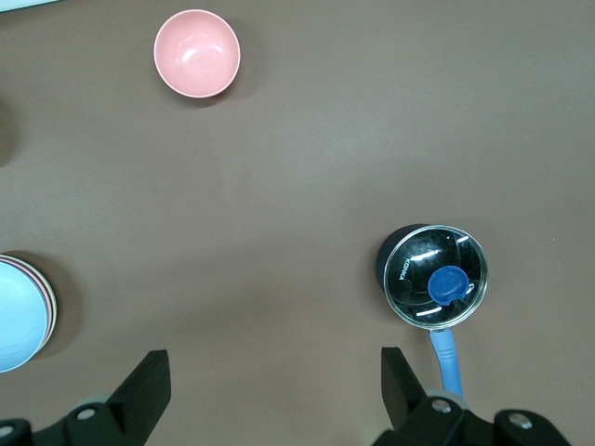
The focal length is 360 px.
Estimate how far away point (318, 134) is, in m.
0.632
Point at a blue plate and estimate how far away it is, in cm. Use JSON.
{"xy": [23, 311], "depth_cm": 62.5}
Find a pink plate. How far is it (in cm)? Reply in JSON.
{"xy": [197, 46], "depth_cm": 60.8}
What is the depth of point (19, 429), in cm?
9.7
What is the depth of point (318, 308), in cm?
66.6
